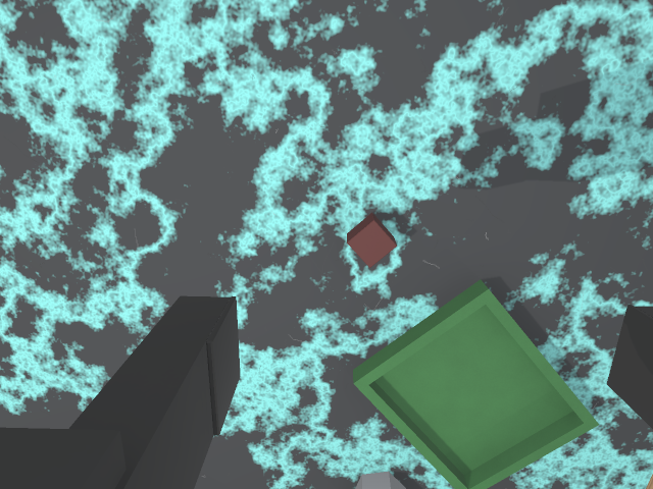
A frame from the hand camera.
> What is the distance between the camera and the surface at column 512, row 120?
about 208 mm
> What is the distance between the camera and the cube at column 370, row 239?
about 211 mm
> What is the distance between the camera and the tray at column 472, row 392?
about 252 mm
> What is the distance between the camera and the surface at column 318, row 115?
about 212 mm
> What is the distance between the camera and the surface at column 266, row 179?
about 224 mm
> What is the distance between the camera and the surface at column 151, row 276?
about 244 mm
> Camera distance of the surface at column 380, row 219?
about 227 mm
